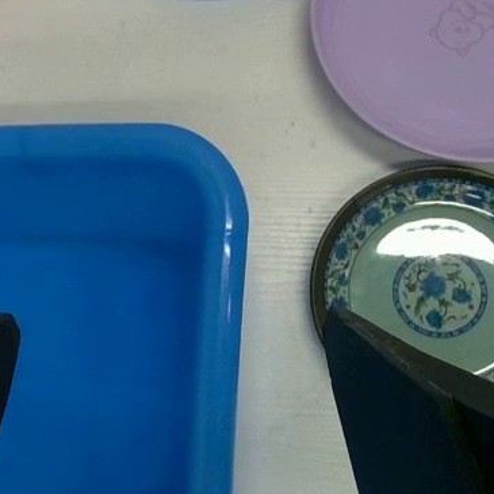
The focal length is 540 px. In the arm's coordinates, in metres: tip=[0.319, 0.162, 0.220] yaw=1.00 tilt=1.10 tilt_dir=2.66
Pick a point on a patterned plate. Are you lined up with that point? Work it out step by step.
Patterned plate: at (448, 256)
Going straight down, the gripper lands at: (207, 336)
Offset right in the image ≈ 0.129 m
Offset up in the image ≈ 0.051 m
Image right, in the arm's axes = (cos(yaw), sin(yaw)) = (cos(1.00), sin(1.00)) = (0.540, 0.841)
Image up, in the arm's axes = (-sin(yaw), cos(yaw)) = (-0.841, 0.540)
Move = offset right · image right + offset up · image up = 0.129 · (0.540, 0.841) + 0.051 · (-0.841, 0.540) = (0.027, 0.136) m
Target = tip + move = (0.319, 0.162) + (0.027, 0.136) = (0.346, 0.298) m
Length of the move = √(0.027² + 0.136²) = 0.139 m
Lined up (within 0.02 m)? 0.139 ≥ 0.02, so no
